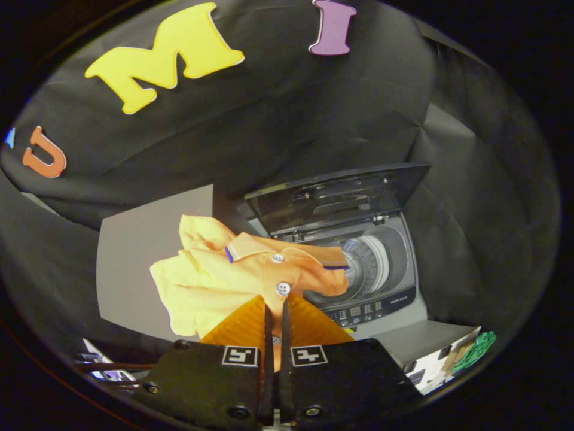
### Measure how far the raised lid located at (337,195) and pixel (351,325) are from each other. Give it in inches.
Looks like 15.3 in.

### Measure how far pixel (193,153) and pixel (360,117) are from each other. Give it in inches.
Looks like 25.3 in.

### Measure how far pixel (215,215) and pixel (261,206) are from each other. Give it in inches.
Looks like 3.4 in.

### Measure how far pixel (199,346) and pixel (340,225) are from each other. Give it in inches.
Looks like 17.7 in.

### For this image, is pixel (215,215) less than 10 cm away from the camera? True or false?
false

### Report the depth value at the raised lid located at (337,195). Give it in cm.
That's 36.1 cm.

